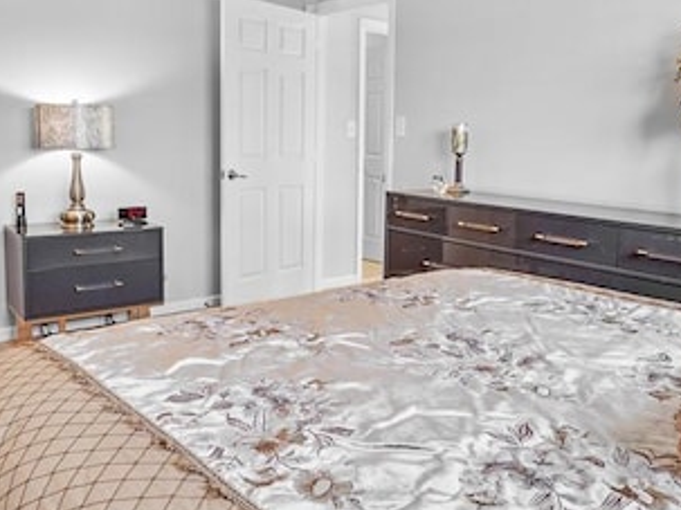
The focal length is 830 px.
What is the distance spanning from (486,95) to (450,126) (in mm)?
336

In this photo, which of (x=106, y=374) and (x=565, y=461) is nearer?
(x=565, y=461)

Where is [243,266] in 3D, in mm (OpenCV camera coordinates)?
(-624, 81, 5460)

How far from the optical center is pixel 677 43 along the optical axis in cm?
362

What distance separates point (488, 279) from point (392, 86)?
2.78m

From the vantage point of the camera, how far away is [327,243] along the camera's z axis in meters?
6.03

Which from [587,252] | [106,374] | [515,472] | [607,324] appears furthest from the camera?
[587,252]

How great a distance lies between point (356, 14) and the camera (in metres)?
5.91

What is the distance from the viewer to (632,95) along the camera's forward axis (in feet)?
12.4

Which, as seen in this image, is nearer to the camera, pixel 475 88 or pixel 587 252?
pixel 587 252

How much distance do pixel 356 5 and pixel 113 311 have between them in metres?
2.46

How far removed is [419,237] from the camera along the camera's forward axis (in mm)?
4300

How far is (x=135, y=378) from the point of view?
1.52 meters

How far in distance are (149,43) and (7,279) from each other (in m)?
1.62

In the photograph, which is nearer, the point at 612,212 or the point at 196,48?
the point at 612,212

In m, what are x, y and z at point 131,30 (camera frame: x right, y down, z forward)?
(-1.22, -1.31, 5.04)

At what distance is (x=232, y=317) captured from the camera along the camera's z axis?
6.59ft

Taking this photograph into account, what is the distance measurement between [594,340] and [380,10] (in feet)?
13.7

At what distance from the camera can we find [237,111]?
17.3 ft

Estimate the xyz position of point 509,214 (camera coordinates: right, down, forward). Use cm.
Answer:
(78, -18, 378)

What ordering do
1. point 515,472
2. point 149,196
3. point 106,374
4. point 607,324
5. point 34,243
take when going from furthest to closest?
point 149,196, point 34,243, point 607,324, point 106,374, point 515,472

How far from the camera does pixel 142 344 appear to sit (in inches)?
69.1

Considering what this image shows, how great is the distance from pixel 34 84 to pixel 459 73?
234cm
